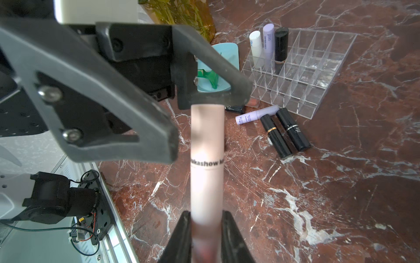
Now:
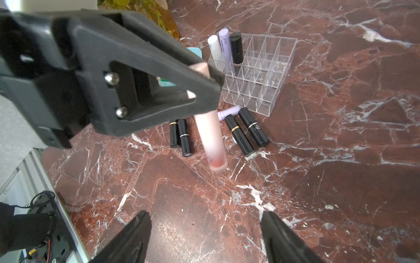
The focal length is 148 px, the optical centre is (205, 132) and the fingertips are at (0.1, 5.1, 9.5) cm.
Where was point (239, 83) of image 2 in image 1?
[280, 82]
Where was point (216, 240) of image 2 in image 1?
[245, 239]
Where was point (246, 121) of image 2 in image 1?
[285, 122]
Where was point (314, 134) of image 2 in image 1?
[367, 142]
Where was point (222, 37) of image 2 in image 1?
[266, 33]
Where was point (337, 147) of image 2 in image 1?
[396, 161]
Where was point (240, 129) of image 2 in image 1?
[277, 130]
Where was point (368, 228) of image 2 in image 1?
out of view
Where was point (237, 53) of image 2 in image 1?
[281, 50]
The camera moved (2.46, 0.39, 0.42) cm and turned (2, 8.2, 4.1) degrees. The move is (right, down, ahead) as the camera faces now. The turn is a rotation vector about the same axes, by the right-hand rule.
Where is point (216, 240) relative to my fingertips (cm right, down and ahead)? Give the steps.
Same point in image 1: (245, 239)
Lens distortion: small
Corrected for the turn = (245, 239) rotated by (-2, -8.2, -4.1) degrees = (231, 241)
Parallax in x = 231 - 216 = 15 px
Pixels from centre = 231 - 205 = 26 px
Depth = (focal length · move right - pixels from centre · move ahead) / parallax = (148 · 2.46 - 26 · 0.42) / 15 = (364.08 - 10.92) / 15 = 353.16 / 15 = 23.5 cm
Right of the camera ≈ 1.8 cm
Down from the camera ≈ 16.0 cm
Offset = (right, down, depth) - fingertips = (1.8, 16.0, 23.5) - (0.1, 5.1, 9.5) = (1.7, 10.9, 14.0) cm
Would closing now pinch that exact spot? no
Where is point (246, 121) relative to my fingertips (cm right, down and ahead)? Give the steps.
Same point in image 1: (285, 122)
Lens distortion: small
Corrected for the turn = (285, 122) rotated by (-2, -8.2, -4.1) degrees = (259, 123)
Parallax in x = 259 - 246 = 13 px
Pixels from centre = 259 - 205 = 54 px
Depth = (focal length · move right - pixels from centre · move ahead) / parallax = (148 · 2.46 - 54 · 0.42) / 13 = (364.08 - 22.68) / 13 = 341.4 / 13 = 26.3 cm
Right of the camera ≈ 7.4 cm
Down from the camera ≈ -1.8 cm
Offset = (right, down, depth) - fingertips = (7.4, -1.8, 26.3) - (0.1, 5.1, 9.5) = (7.3, -6.9, 16.8) cm
Would closing now pinch that exact spot? no
